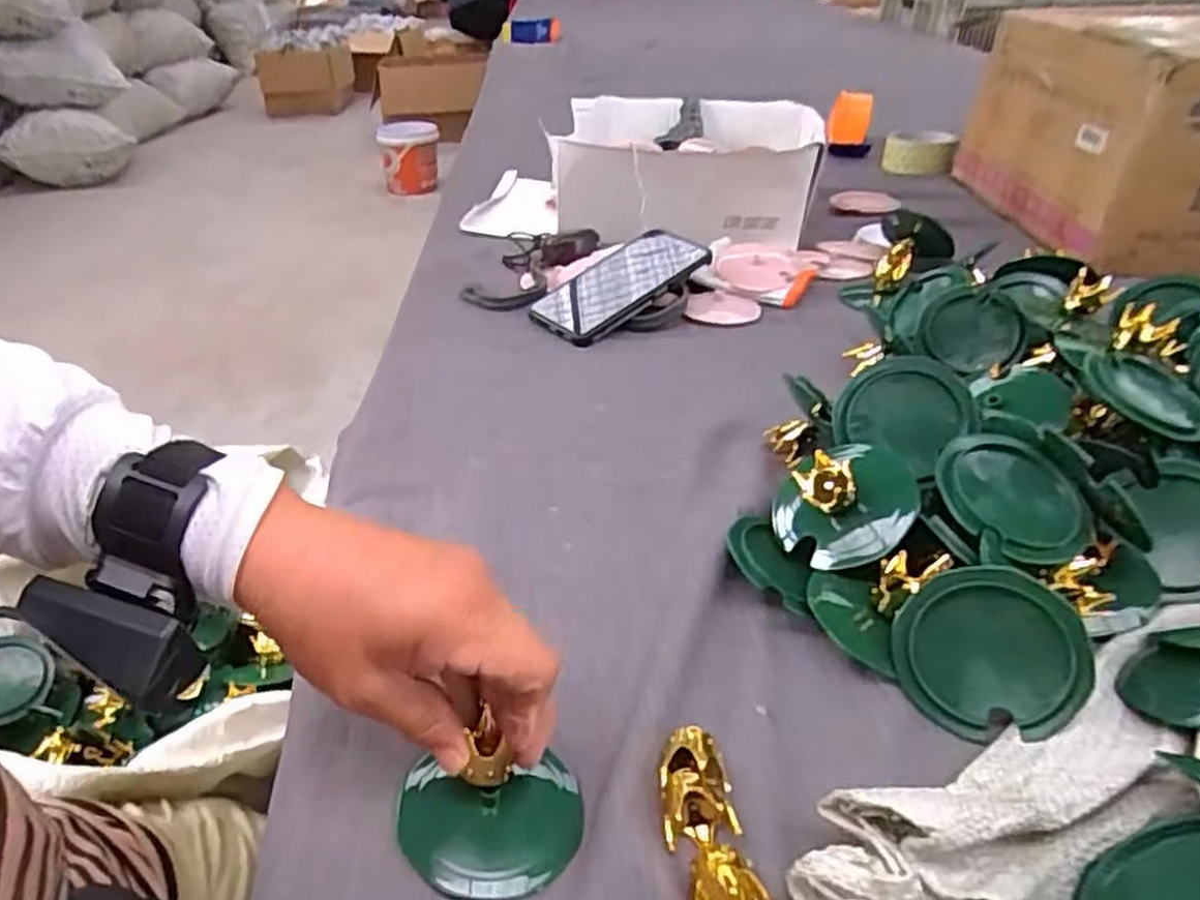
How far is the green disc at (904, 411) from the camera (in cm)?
45.0
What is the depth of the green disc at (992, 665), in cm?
35.9
